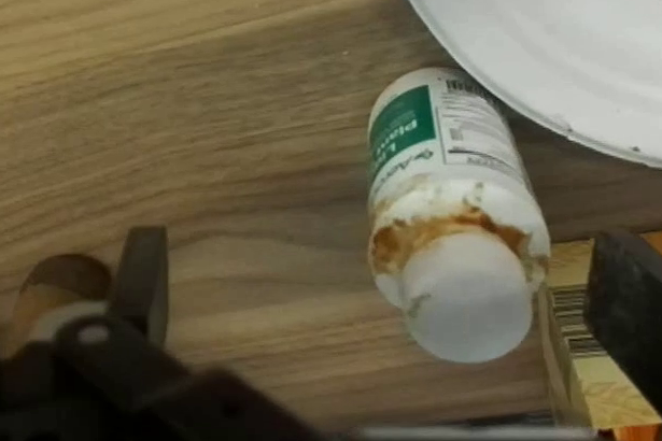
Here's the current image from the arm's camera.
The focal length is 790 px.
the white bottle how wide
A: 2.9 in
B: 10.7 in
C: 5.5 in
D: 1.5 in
D
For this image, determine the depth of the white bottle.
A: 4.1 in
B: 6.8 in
B
